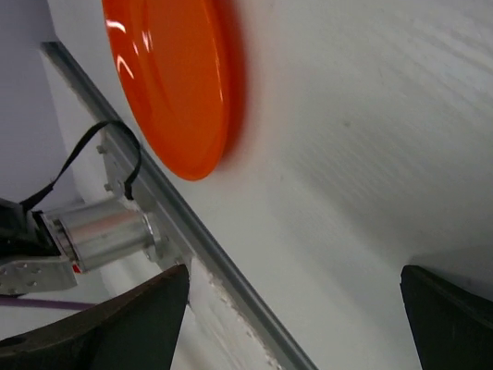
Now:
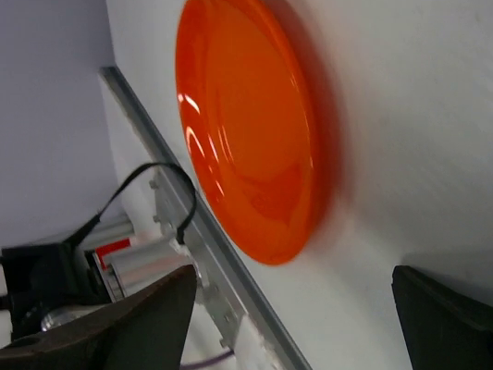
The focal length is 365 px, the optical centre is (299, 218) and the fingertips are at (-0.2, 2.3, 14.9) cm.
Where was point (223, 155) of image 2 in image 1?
[151, 72]
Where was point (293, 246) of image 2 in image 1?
[214, 150]
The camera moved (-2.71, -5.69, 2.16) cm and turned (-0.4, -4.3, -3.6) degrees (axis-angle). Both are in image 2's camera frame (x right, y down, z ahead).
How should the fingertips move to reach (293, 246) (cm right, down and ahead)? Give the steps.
Same point in image 1: (214, 150)
Lens distortion: small
Corrected for the turn = (214, 150) rotated by (0.4, 4.3, 3.6) degrees = (247, 144)
Disparity in y = 144 - 246 = -102 px
Pixels from centre = 144 - 218 = -74 px
Depth = (focal length * move down - pixels from centre * move ahead) / disparity = (365 * (-5.69) - (-74) * 2.16) / (-102) = (-2076.85 - (-159.84)) / (-102) = -1917.01 / (-102) = 18.8 cm
Right of the camera = (x - centre x) * depth / focal length = (293 - 299) * 18.8 / 365 = -0.3 cm
Down from the camera = (y - centre y) * depth / focal length = (246 - 218) * 18.8 / 365 = 1.4 cm
From the fingertips = (right, down, depth) - fingertips = (-0.3, 1.4, 18.8) - (-0.2, 2.3, 14.9) = (-0.1, -0.9, 3.9) cm
Between the fingers? no
